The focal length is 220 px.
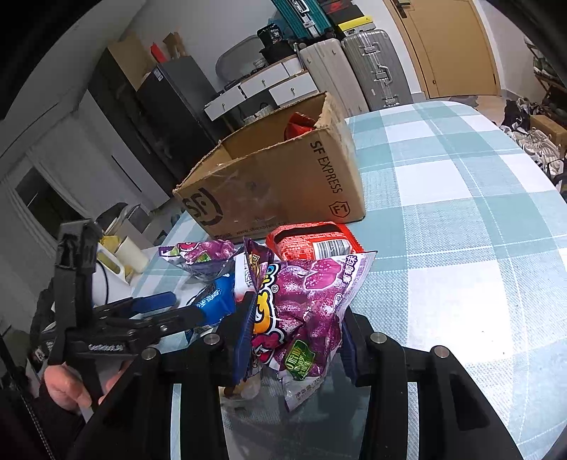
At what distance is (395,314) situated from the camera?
0.15m

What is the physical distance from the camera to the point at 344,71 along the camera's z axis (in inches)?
51.72

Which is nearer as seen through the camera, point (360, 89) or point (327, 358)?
point (327, 358)

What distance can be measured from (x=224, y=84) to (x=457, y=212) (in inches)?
110.26

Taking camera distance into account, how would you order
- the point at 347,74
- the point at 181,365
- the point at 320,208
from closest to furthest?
the point at 181,365 < the point at 320,208 < the point at 347,74

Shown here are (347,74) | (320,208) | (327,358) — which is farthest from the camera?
(347,74)

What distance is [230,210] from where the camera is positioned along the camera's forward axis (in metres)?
0.25

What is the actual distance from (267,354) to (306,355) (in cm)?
2.1

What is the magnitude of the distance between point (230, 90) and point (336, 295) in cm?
214.8

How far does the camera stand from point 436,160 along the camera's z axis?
0.764 ft

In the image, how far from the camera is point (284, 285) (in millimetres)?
113

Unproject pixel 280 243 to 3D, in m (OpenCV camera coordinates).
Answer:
(-0.012, -0.001, 0.185)

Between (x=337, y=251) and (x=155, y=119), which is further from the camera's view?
(x=155, y=119)

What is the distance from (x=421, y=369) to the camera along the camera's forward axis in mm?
61

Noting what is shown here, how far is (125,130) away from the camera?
214.9cm

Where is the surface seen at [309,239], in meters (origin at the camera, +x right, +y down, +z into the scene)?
(0.013, -0.005, 0.183)

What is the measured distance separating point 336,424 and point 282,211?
209mm

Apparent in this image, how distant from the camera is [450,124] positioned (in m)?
0.28

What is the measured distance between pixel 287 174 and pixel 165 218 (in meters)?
3.00

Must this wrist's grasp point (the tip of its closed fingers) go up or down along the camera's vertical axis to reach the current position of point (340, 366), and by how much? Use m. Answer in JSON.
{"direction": "down", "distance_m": 0.052}

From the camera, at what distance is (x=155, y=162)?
102.39 inches

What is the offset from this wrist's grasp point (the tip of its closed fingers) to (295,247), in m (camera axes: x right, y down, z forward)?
(0.000, -0.035, 0.049)

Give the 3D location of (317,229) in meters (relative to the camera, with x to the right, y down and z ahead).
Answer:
(0.021, -0.014, 0.196)

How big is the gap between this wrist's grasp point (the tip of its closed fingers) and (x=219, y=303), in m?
0.10

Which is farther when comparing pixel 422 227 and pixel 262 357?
pixel 422 227

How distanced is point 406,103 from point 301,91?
92.0cm

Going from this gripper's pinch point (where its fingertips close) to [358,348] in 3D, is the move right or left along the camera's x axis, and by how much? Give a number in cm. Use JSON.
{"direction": "right", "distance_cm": 2.3}
